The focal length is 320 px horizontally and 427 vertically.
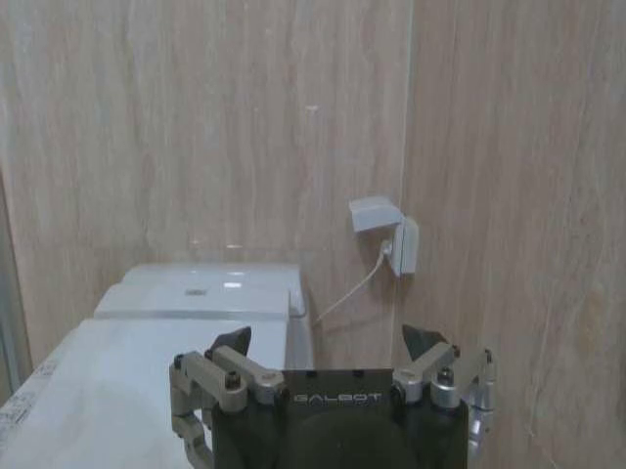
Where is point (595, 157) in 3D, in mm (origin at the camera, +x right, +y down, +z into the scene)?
(274, -60, 311)

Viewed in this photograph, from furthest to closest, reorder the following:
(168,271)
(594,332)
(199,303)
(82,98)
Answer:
(82,98)
(168,271)
(199,303)
(594,332)

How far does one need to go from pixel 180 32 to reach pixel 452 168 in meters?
0.69

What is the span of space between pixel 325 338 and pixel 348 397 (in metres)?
0.83

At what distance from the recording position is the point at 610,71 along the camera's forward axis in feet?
0.98

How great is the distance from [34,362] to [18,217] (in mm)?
327

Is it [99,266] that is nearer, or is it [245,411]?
[245,411]

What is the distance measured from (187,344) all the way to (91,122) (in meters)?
0.58

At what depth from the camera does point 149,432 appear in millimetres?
451

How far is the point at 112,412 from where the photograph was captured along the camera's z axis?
0.47 metres

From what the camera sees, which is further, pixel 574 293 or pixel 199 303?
pixel 199 303

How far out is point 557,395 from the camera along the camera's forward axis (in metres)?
0.35

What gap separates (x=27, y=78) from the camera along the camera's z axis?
81.0 centimetres

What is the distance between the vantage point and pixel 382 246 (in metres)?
0.79

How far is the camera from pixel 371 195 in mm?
871

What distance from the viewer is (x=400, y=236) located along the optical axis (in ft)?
2.43

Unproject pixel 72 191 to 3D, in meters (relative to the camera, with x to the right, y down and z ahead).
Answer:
(-0.653, -0.099, 0.851)

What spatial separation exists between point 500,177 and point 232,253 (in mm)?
668

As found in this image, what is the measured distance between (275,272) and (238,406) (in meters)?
0.62

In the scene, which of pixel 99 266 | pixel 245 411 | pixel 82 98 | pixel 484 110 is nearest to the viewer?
pixel 245 411

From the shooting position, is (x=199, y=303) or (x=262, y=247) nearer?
(x=199, y=303)

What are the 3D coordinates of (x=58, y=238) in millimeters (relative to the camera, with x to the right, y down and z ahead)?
(-711, -2, 874)

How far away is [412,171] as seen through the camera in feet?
2.59
